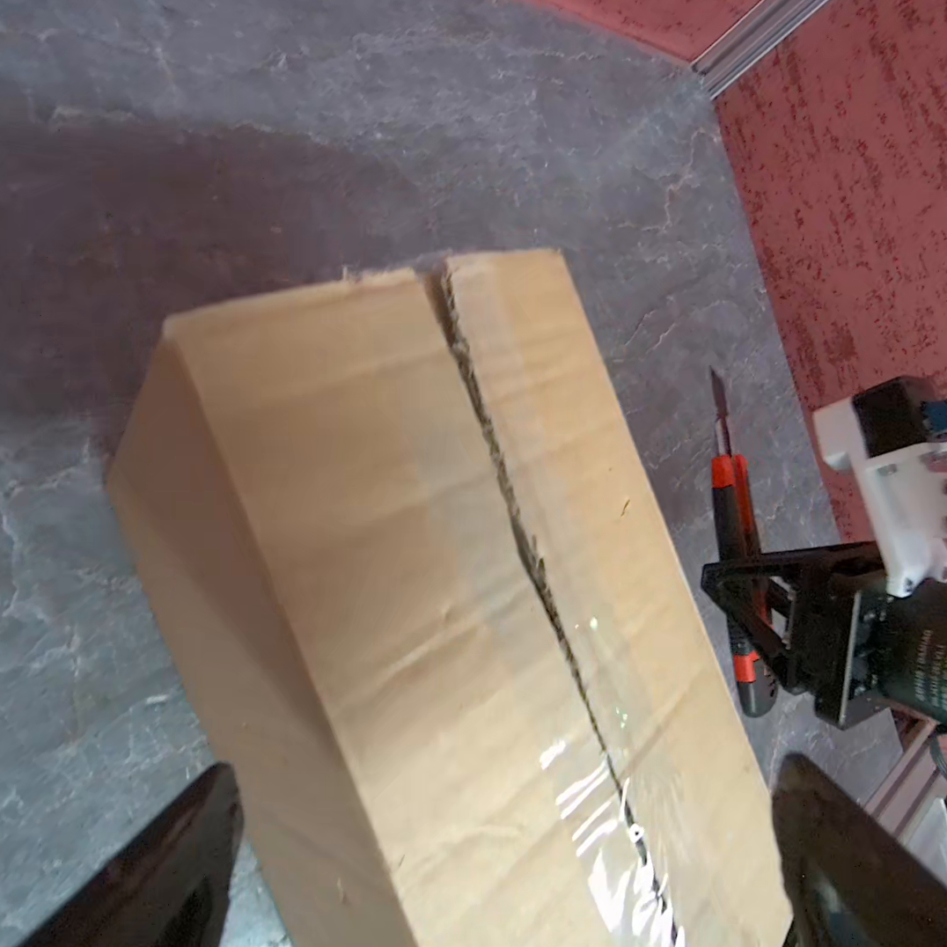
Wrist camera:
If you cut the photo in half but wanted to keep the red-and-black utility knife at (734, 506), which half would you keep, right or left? right
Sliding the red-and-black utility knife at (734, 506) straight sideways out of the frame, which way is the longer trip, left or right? left
